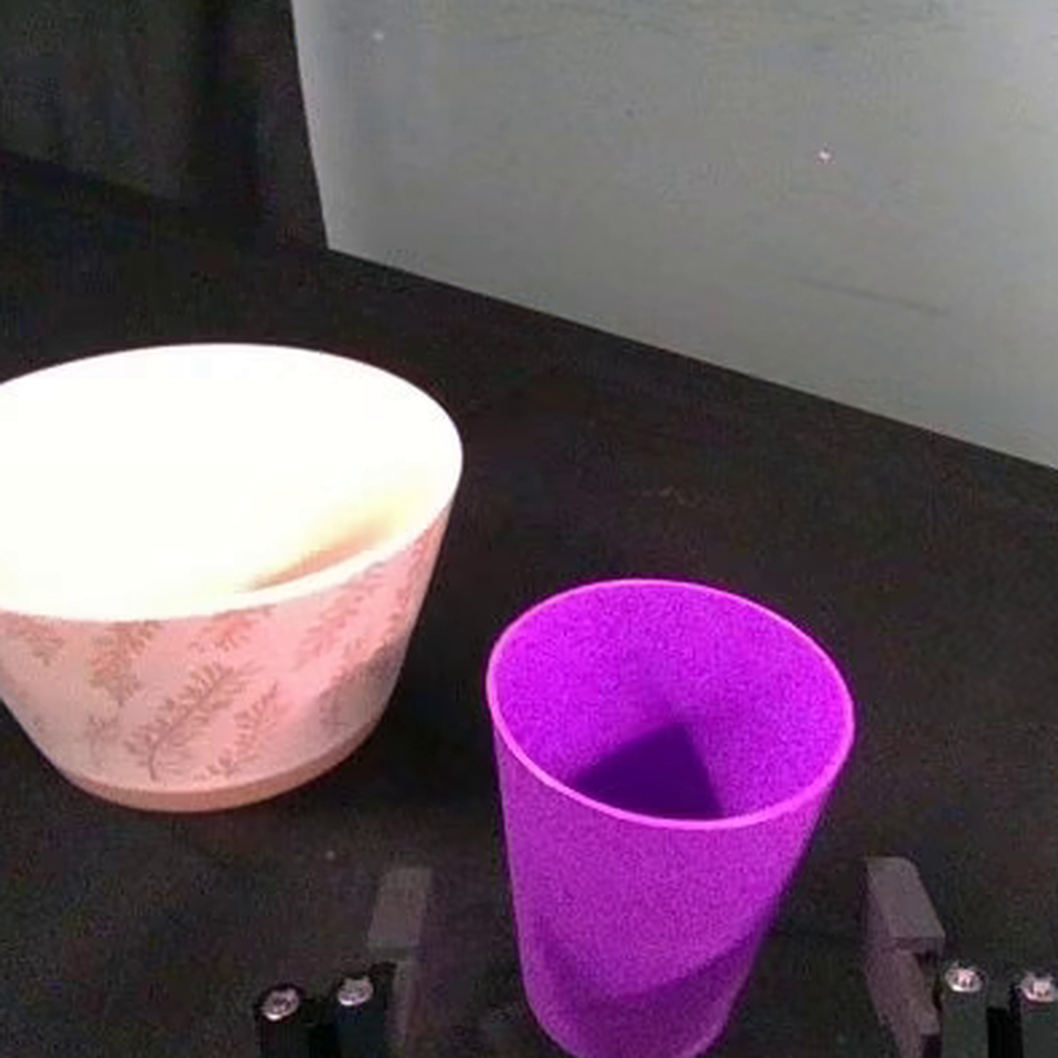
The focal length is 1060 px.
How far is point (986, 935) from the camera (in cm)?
24.8
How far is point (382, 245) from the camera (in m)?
0.983
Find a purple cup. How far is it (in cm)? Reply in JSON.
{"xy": [675, 729], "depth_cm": 22.3}
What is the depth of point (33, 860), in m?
0.252
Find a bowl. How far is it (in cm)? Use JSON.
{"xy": [175, 546], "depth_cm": 32.0}
